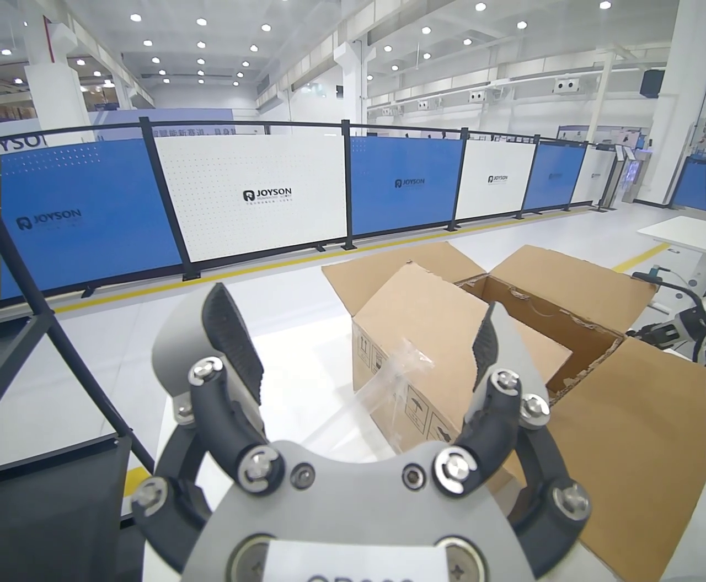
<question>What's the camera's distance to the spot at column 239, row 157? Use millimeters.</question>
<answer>It's roughly 2004 mm from the lens.</answer>
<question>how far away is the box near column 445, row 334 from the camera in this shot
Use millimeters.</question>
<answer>295 mm.</answer>
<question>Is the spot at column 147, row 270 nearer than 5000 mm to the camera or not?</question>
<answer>Yes</answer>
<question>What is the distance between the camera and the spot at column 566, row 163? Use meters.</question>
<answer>Approximately 3.949 m.</answer>
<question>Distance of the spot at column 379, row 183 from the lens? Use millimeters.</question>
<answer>2671 mm from the camera.</answer>
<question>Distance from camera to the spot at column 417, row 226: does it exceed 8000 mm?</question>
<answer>No</answer>
